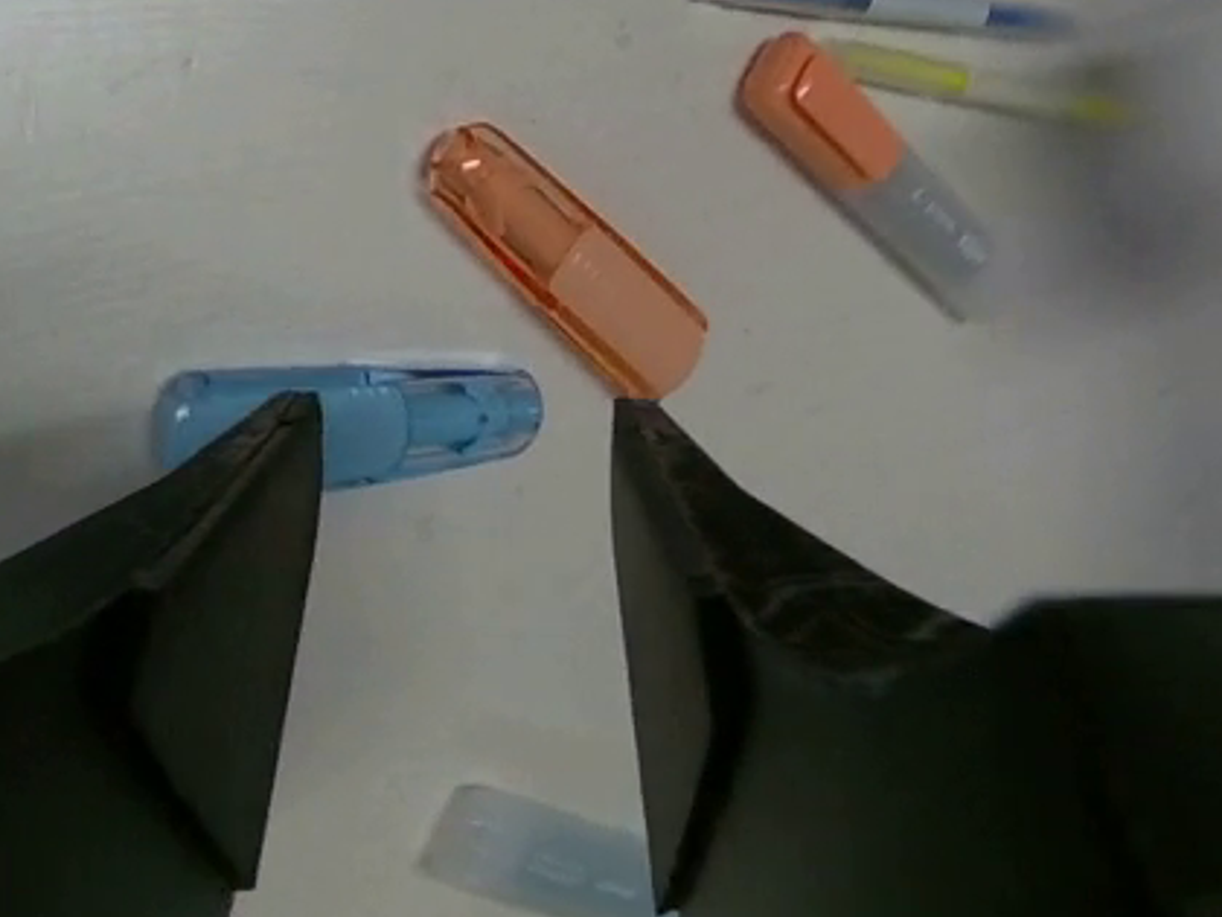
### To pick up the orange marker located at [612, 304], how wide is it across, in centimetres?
2.4

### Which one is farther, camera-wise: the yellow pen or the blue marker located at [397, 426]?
yellow pen

